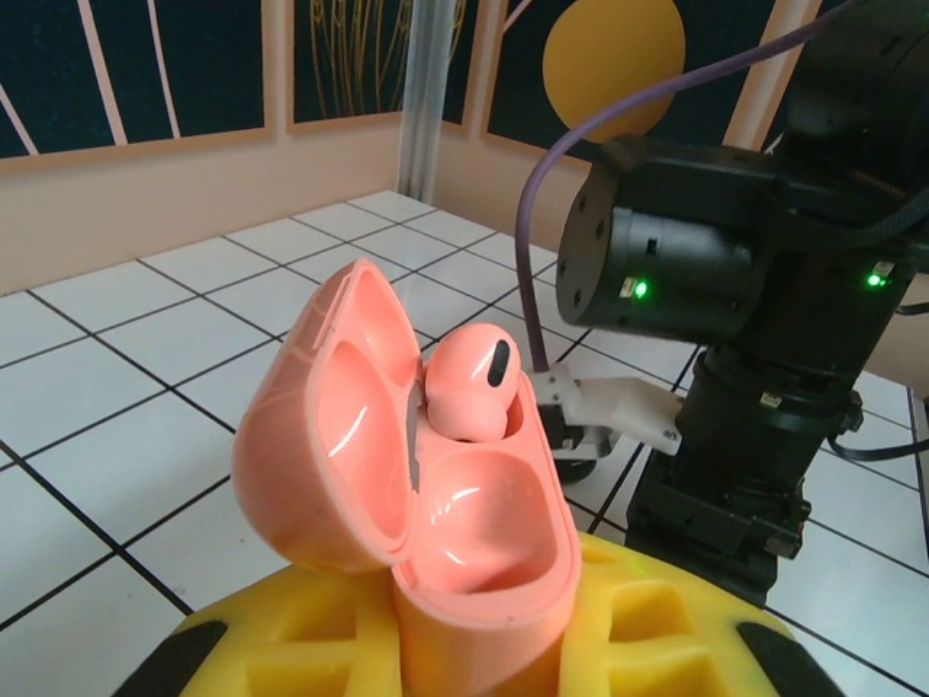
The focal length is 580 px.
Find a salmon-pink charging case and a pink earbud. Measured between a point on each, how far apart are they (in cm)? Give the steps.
Salmon-pink charging case: at (479, 548), depth ≈ 7.1 cm
Pink earbud: at (472, 371), depth ≈ 8.8 cm
Gap in the image plane ≈ 2.1 cm
Depth gap = 8.8 - 7.1 = 1.7 cm
Total distance = √(gap in the image plane² + depth gap²) = √(2.1² + 1.7²) = 2.7 cm
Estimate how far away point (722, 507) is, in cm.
22.5
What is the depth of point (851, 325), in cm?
20.2
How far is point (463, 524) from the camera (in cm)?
7.3
